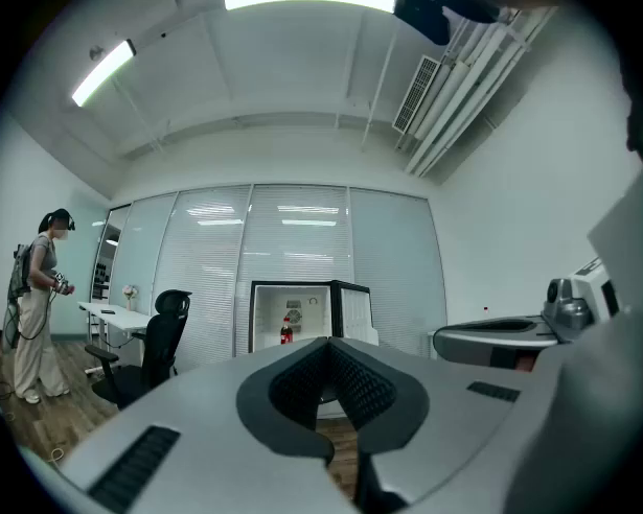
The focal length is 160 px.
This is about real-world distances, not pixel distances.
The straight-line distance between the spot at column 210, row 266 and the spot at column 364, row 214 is 1.69m.
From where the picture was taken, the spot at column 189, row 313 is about 1.28m away.
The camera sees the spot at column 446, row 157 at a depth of 1.58m.
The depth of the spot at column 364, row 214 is 1.64m.
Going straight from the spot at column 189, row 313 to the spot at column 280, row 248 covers 1.16m.
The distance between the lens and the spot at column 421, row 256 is 1.55m.
